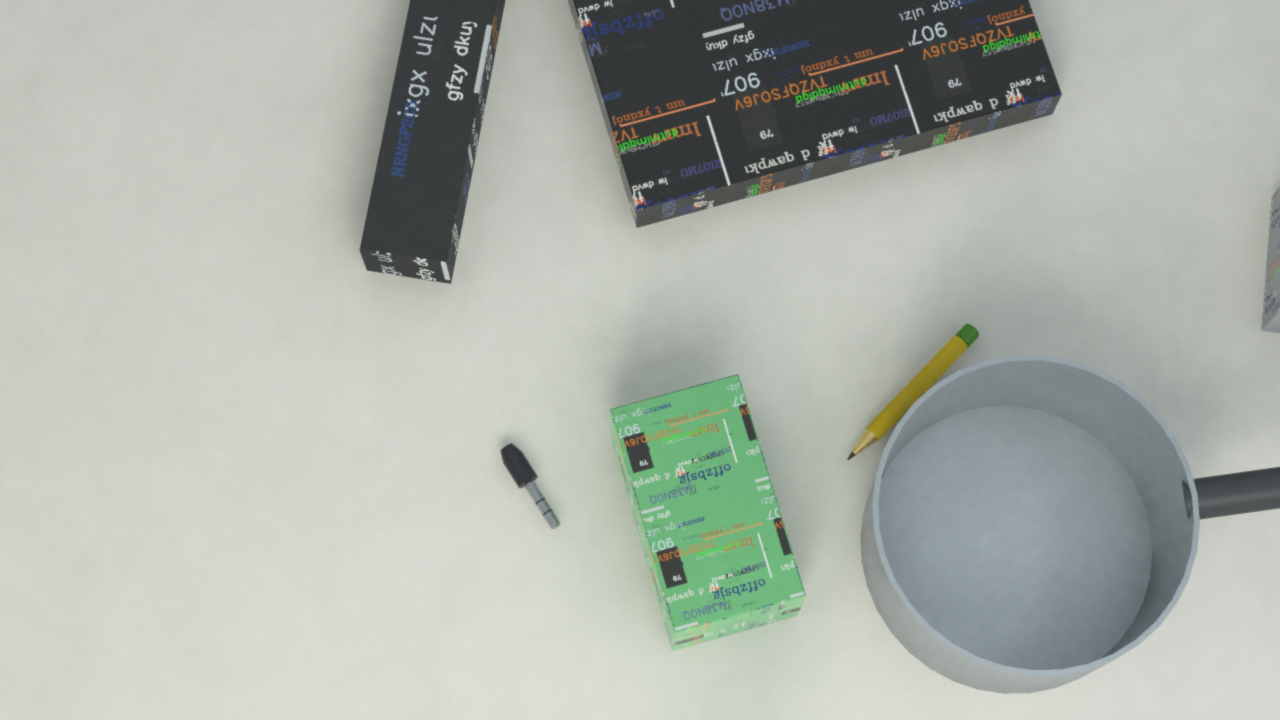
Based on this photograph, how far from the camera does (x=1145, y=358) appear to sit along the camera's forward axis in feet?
4.478

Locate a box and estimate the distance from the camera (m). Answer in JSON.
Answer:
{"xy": [706, 512], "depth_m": 1.269}

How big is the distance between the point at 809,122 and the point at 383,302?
0.264m

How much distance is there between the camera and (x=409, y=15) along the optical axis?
4.506ft

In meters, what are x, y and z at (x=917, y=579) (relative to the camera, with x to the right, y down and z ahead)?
(0.154, 0.122, 1.327)

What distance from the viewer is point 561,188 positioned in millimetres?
1390

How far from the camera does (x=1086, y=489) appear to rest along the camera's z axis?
134.1 centimetres

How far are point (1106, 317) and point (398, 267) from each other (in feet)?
1.328

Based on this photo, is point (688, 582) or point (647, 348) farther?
point (647, 348)

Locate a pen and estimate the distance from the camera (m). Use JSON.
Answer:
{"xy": [916, 388], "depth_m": 1.349}

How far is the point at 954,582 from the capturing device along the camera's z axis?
1327 millimetres

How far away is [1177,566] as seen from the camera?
1.262 m

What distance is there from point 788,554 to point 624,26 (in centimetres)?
32.8

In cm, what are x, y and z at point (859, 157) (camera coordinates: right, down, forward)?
(12.6, -11.6, 137.5)

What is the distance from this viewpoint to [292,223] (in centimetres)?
138.3

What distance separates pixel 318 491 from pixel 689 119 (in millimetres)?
297

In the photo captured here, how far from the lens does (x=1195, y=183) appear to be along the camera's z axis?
139.2 cm

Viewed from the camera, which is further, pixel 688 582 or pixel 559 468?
pixel 559 468
